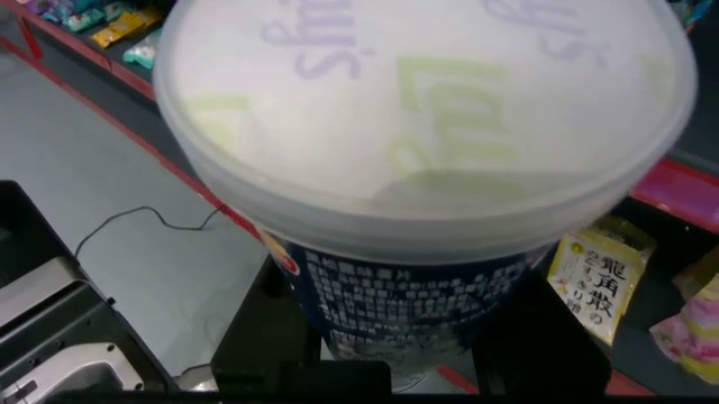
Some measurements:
range to the point at 692,190: 0.31 m
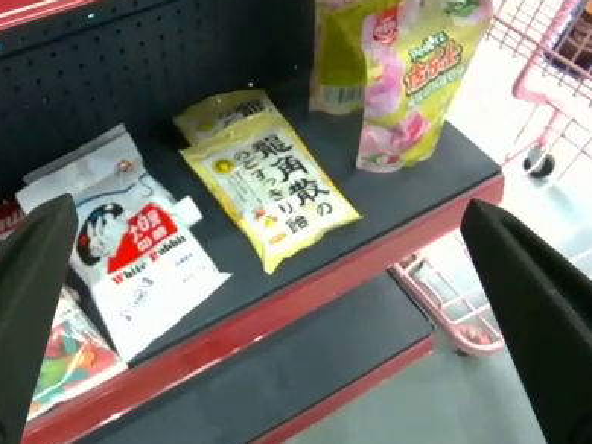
range to the yellow candy bag located at 265,183: 0.59 m
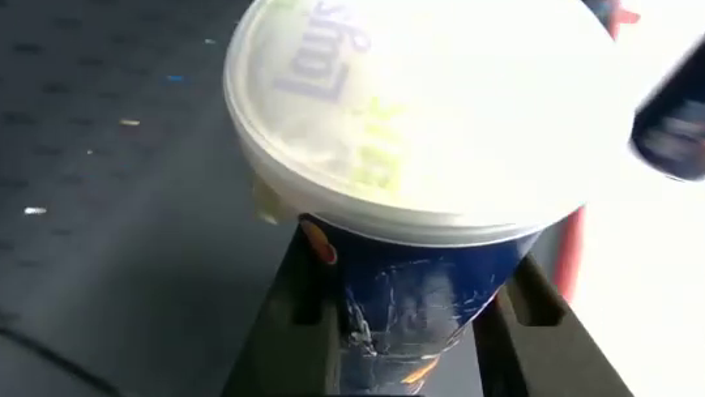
range to the point at 17,39: 0.22 m
